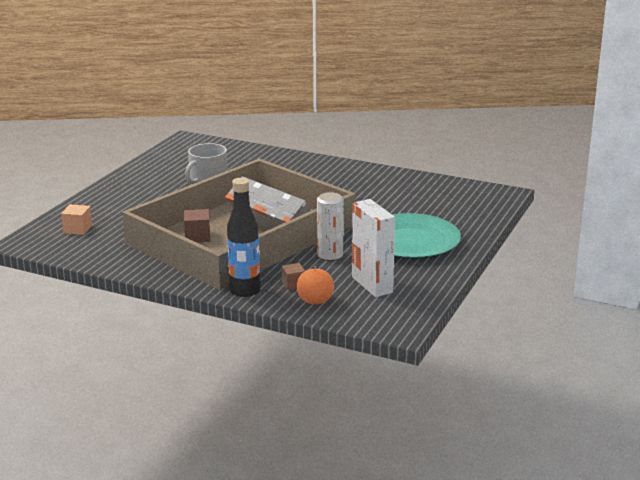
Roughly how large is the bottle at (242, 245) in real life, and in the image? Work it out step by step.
Physical size ≈ 23.6 cm
Opposite edges: (240, 178), (245, 296)
Apparent size = sqrt((245 - 240)^2 + (296 - 178)^2) = 118 px
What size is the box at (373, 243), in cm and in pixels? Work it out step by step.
Physical size ≈ 17.9 cm
Opposite edges: (373, 201), (373, 294)
Apparent size = 294 - 201 = 93 px
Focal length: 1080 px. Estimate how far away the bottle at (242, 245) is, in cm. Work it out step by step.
Distance = focal length * physical size / apparent size = 1080 * 23.6 / 118 = 216.0 cm
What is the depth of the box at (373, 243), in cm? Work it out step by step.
Distance = focal length * physical size / apparent size = 1080 * 17.9 / 93 = 207.9 cm
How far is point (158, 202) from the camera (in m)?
2.328
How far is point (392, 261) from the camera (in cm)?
207.6
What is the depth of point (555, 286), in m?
3.371
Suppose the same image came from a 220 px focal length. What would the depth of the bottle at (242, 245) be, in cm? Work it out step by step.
Distance = focal length * physical size / apparent size = 220 * 23.6 / 118 = 44.0 cm
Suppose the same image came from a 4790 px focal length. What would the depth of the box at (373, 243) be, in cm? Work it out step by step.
Distance = focal length * physical size / apparent size = 4790 * 17.9 / 93 = 921.9 cm
